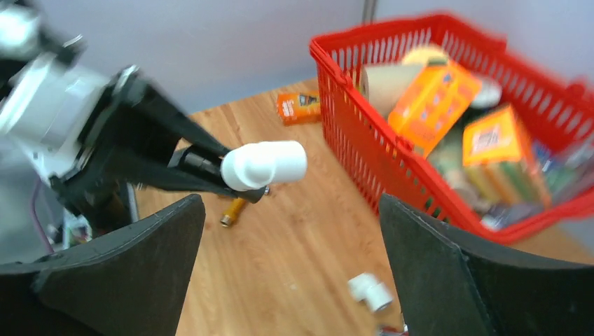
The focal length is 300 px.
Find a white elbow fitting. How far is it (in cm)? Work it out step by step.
Pixel: (370, 290)
Endpoints: (363, 300), (378, 281)
Span in the image = √((378 − 363)² + (300 − 281)²) = 24 px
True span ≈ 3.6 cm
Distance = focal length × true span ÷ span in the image = 300 × 3.6 ÷ 24 = 45.0 cm
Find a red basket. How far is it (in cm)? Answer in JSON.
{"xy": [553, 105], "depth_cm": 46.6}
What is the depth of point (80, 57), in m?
0.631
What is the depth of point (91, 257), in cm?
7.4
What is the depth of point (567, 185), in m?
0.402
